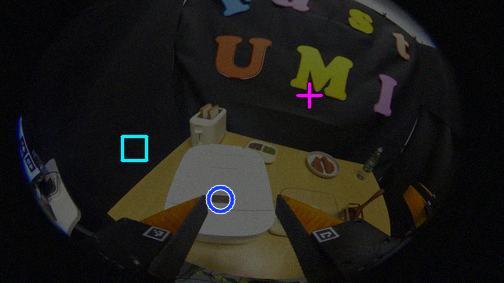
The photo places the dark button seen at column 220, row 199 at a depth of 26.2 cm.
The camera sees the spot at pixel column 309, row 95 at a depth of 73.0 cm.
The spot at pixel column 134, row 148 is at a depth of 66.2 cm.
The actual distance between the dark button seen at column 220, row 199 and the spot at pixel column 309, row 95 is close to 72.6 cm.
